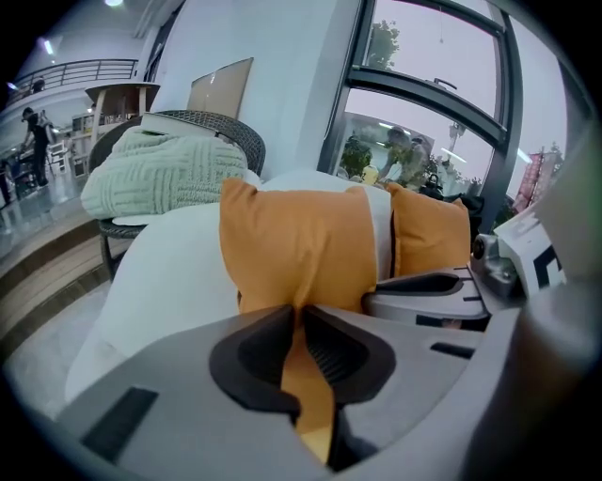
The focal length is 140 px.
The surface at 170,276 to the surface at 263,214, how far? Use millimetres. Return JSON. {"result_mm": 132}
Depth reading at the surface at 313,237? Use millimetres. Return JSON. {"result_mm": 120}
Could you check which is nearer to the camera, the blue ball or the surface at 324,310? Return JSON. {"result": null}
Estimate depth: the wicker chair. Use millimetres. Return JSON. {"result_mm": 450}
